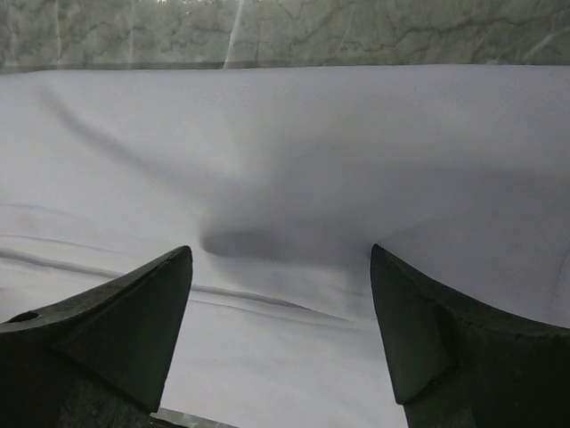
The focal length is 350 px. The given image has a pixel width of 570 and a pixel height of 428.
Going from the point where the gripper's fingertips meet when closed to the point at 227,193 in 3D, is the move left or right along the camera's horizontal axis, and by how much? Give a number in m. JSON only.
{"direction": "left", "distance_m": 0.024}

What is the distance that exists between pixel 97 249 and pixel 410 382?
0.182 metres

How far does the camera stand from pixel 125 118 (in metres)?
0.155

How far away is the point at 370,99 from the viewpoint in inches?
4.81

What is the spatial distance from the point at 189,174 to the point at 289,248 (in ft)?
0.187

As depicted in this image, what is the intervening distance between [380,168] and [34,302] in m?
0.264

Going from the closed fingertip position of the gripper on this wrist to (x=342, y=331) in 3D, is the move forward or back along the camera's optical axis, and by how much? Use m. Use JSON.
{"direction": "forward", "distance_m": 0.028}

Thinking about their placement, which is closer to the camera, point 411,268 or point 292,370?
point 411,268

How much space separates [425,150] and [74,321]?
0.381ft

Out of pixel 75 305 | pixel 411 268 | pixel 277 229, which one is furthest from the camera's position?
pixel 277 229

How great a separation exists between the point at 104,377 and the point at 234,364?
0.147 m

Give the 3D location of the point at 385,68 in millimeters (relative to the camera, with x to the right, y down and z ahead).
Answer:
(31, -48, 116)

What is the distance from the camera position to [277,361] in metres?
0.203

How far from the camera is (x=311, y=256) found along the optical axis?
16.1cm

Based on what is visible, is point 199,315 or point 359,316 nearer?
point 359,316

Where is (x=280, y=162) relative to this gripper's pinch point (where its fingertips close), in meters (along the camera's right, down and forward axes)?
(0.001, -0.039, -0.006)

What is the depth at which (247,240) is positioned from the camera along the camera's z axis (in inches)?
6.58

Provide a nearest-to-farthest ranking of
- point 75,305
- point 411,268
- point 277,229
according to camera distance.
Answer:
point 75,305, point 411,268, point 277,229

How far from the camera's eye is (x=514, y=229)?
0.129m

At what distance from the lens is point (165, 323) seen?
0.118 metres

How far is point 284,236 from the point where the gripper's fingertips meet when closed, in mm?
13

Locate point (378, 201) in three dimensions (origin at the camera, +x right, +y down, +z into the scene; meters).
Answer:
(0.034, -0.004, 0.139)

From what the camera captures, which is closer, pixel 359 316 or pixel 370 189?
pixel 370 189

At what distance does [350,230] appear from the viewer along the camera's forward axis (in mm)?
149

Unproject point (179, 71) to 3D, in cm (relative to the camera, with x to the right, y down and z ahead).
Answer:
(-4.4, -5.5, 13.7)

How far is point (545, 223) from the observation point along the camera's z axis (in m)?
0.125

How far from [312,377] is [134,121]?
0.541 ft
